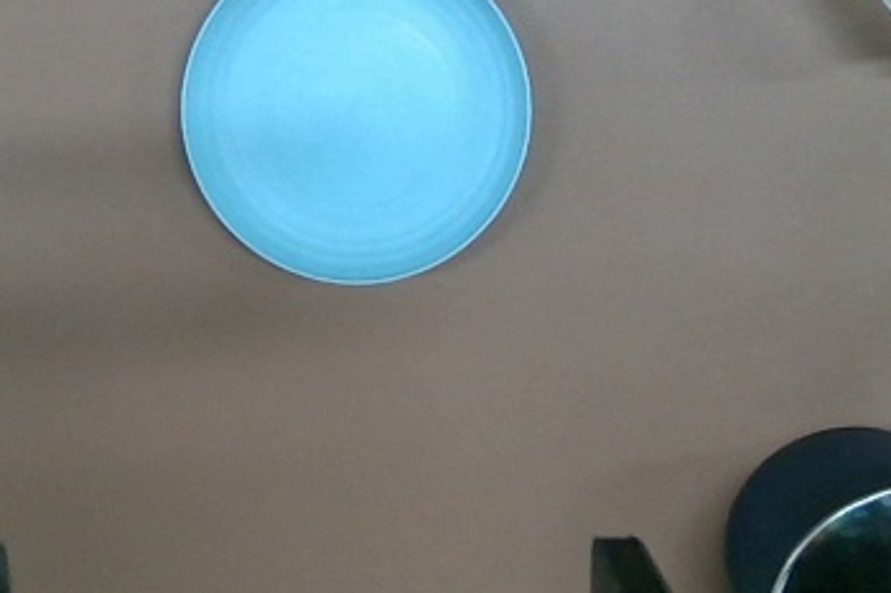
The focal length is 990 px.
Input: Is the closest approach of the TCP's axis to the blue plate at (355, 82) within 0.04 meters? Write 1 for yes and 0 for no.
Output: 0
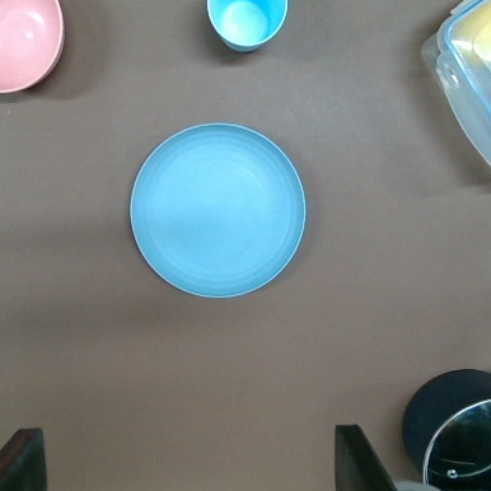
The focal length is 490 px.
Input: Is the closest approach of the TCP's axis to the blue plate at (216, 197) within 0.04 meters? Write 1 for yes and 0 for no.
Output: 0
